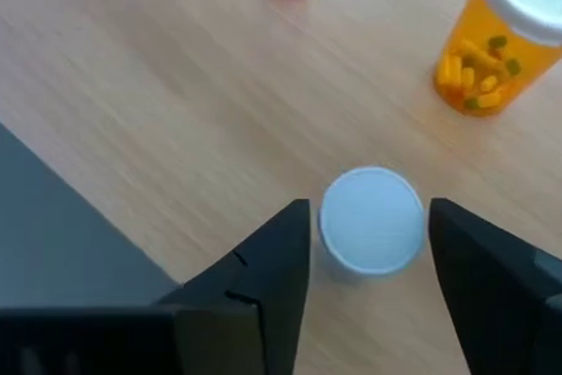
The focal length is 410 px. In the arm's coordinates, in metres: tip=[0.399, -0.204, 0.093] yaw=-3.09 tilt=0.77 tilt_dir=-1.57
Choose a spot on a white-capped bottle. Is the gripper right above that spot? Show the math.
White-capped bottle: at (370, 220)
Spot straight below the gripper: (380, 222)
Offset right in the image ≈ -0.004 m
Offset up in the image ≈ -0.003 m
Image right, in the arm's axes = (cos(yaw), sin(yaw)) = (cos(-3.09), sin(-3.09)) = (-0.999, -0.052)
Image up, in the arm's axes = (-sin(yaw), cos(yaw)) = (0.052, -0.999)
Move = offset right * image right + offset up * image up = -0.004 * (-0.999, -0.052) + (-0.003) * (0.052, -0.999) = (0.004, 0.003) m
Goal = tip + move = (0.399, -0.204) + (0.004, 0.003) = (0.403, -0.201) m
Distance to move = sqrt(0.004^2 + 0.003^2) = 0.005 m
Lined up (within 0.02 m)? 0.005 < 0.02, so yes
